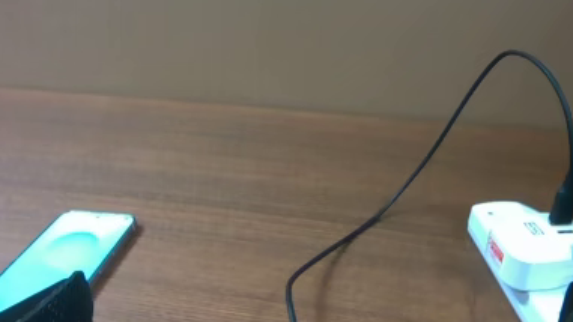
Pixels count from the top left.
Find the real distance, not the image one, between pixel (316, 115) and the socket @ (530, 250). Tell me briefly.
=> Around 35.8 centimetres, point to point.
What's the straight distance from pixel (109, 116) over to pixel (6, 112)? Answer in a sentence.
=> I get 13.4 centimetres.
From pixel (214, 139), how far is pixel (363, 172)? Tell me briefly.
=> Best guess: 17.9 centimetres.
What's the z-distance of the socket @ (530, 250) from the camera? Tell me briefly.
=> About 30.8 centimetres from the camera.
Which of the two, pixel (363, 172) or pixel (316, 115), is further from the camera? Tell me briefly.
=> pixel (316, 115)
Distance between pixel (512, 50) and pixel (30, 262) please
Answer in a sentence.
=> I get 51.8 centimetres.
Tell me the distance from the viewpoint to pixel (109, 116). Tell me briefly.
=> 62.6 centimetres from the camera.
